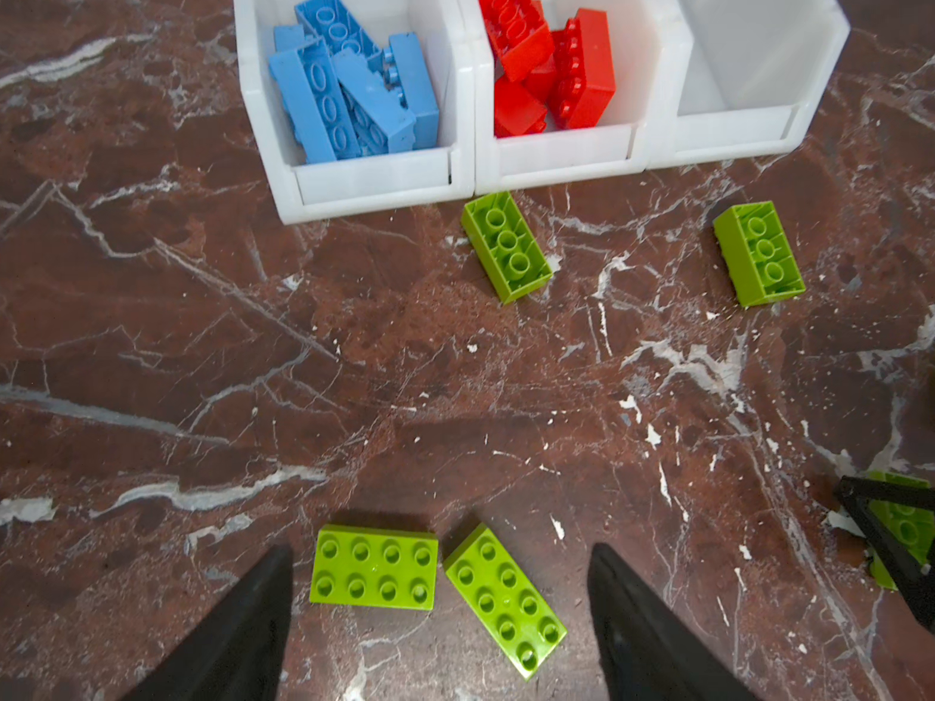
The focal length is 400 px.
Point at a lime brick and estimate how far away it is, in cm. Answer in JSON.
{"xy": [375, 568], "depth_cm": 20.7}
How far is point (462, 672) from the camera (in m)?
0.217
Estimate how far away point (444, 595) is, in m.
0.225
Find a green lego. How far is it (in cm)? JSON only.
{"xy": [502, 598], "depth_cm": 20.9}
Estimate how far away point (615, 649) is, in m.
0.081
